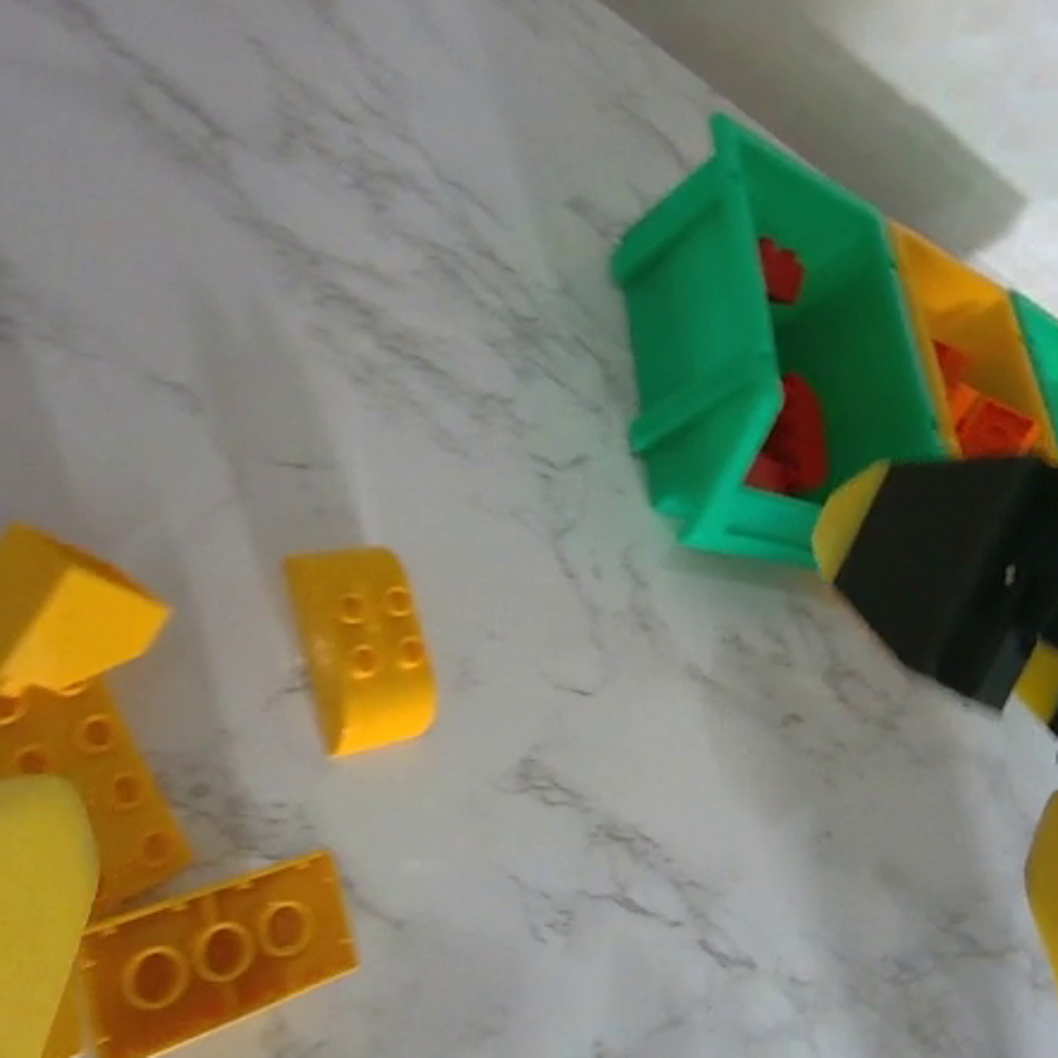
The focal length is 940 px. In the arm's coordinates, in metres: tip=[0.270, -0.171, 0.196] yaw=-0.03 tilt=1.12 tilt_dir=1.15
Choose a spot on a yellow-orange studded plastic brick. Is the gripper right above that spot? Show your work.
Yellow-orange studded plastic brick: at (189, 963)
Spot straight below the gripper: (118, 919)
Error right in the picture ≈ 0.018 m
Error up in the picture ≈ -0.008 m
Picture right, in the arm's axes = (cos(yaw), sin(yaw)) = (cos(-0.03), sin(-0.03)) = (1.000, -0.030)
Picture up, in the arm's axes = (-sin(yaw), cos(yaw)) = (0.030, 1.000)
Move = error right * picture right + error up * picture up = 0.018 * (1.000, -0.030) + (-0.008) * (0.030, 1.000) = (0.018, -0.009) m
Goal = tip + move = (0.270, -0.171) + (0.018, -0.009) = (0.288, -0.180) m
Length of the move = sqrt(0.018^2 + (-0.009)^2) = 0.02012 m
Lined up (within 0.02 m)? 0.02012 >= 0.02, so no
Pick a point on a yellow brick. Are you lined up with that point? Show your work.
Yellow brick: at (46, 614)
Spot straight below the gripper: (118, 919)
Error right in the picture ≈ -0.033 m
Error up in the picture ≈ 0.062 m
Picture right, in the arm's axes = (cos(yaw), sin(yaw)) = (cos(-0.03), sin(-0.03)) = (1.000, -0.030)
Picture up, in the arm's axes = (-sin(yaw), cos(yaw)) = (0.030, 1.000)
Move = error right * picture right + error up * picture up = -0.033 * (1.000, -0.030) + 0.062 * (0.030, 1.000) = (-0.031, 0.063) m
Goal = tip + move = (0.270, -0.171) + (-0.031, 0.063) = (0.239, -0.108) m
Length of the move = sqrt((-0.031)^2 + 0.063^2) = 0.070 m
Lined up (within 0.02 m)? 0.070 >= 0.02, so no
